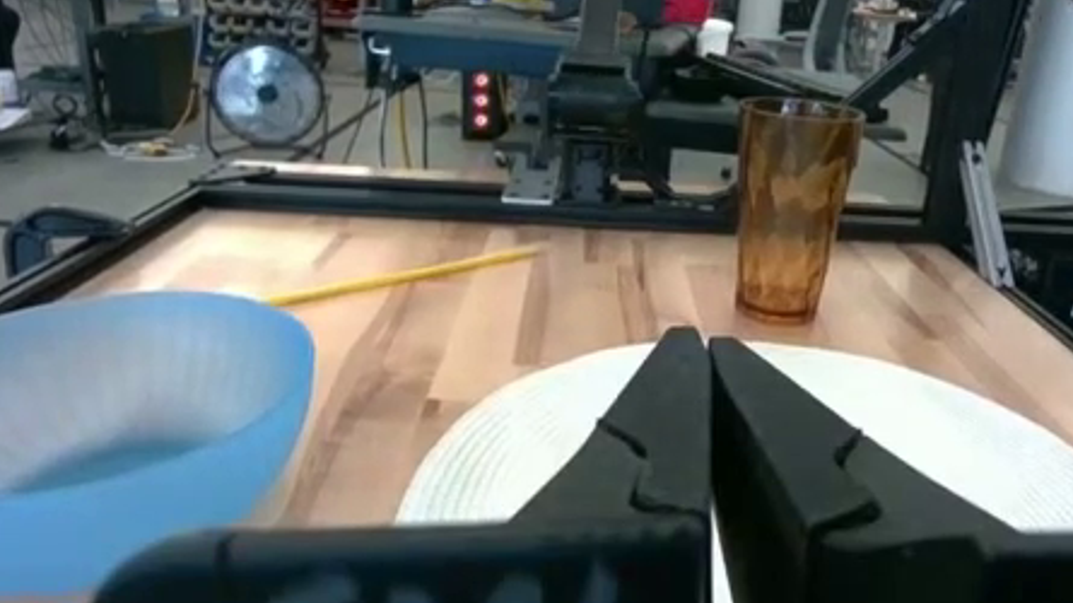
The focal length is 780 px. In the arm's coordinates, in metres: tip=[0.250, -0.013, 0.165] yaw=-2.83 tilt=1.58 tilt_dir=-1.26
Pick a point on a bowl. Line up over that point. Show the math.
Bowl: at (83, 425)
Going straight down, the gripper lands: below the picture
Offset right in the picture ≈ -0.236 m
Offset up in the picture ≈ 0.180 m
Picture right, in the arm's axes = (cos(yaw), sin(yaw)) = (cos(-2.83), sin(-2.83)) = (-0.952, -0.307)
Picture up, in the arm's axes = (-sin(yaw), cos(yaw)) = (0.307, -0.952)
Move = offset right * picture right + offset up * picture up = -0.236 * (-0.952, -0.307) + 0.180 * (0.307, -0.952) = (0.280, -0.099) m
Goal = tip + move = (0.250, -0.013) + (0.280, -0.099) = (0.530, -0.112) m
Distance to move = sqrt(0.280^2 + (-0.099)^2) = 0.297 m
Lined up before the move (within 0.02 m)? 0.297 >= 0.02, so no
